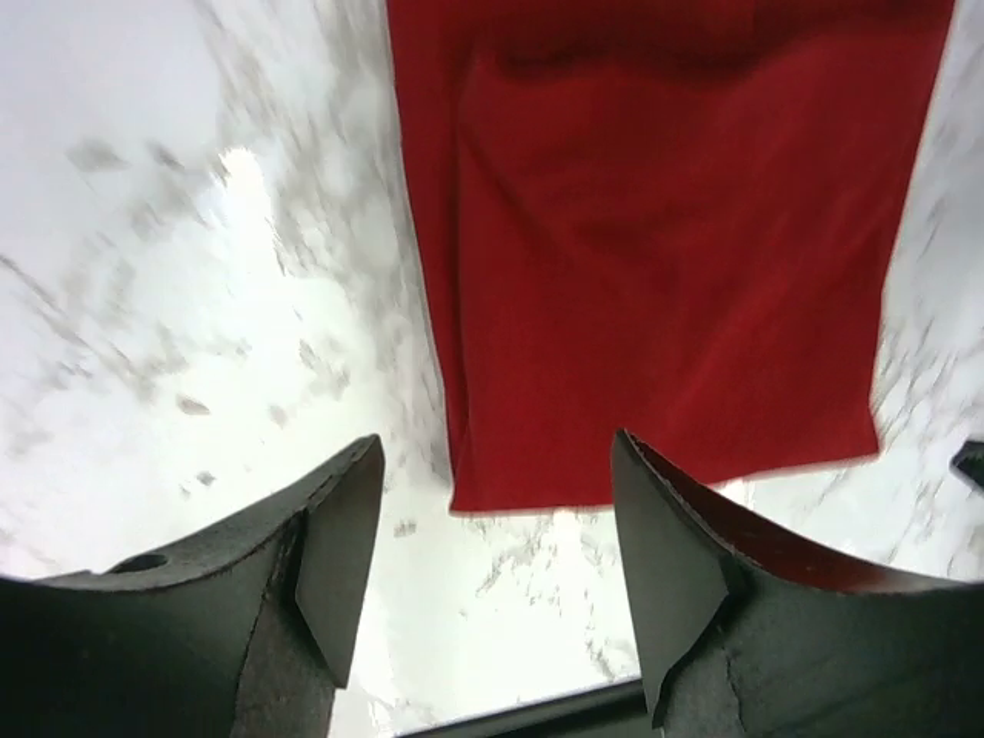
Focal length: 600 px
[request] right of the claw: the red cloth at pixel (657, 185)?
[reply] Yes.
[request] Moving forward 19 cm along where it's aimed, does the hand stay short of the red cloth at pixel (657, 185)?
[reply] No.
